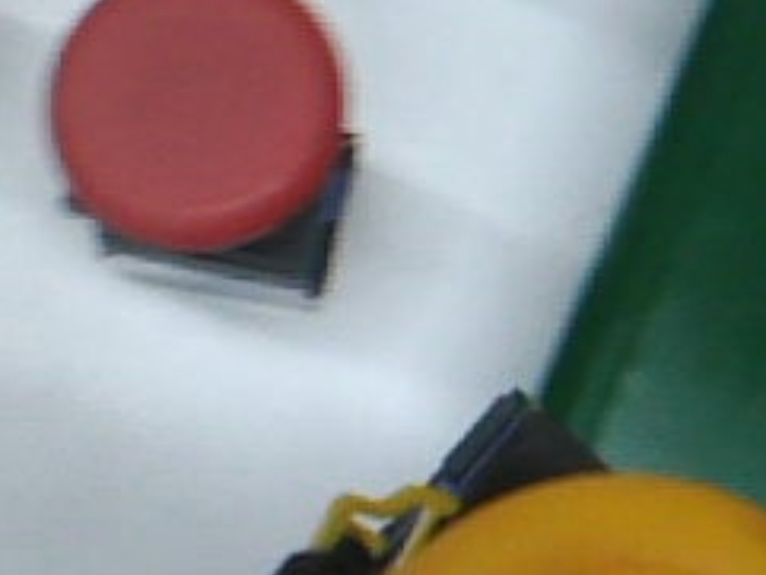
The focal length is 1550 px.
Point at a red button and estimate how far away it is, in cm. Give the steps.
Position in the image: (198, 77)
Edge pixels: (52, 108), (341, 108)
Apparent span = 341 - 52 = 289 px
Physical span ≈ 3.7 cm
Distance = focal length · physical span / apparent span = 1550 · 3.7 / 289 = 19.8 cm
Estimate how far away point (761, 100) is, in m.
0.22
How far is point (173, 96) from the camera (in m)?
0.20
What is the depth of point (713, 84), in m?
0.22
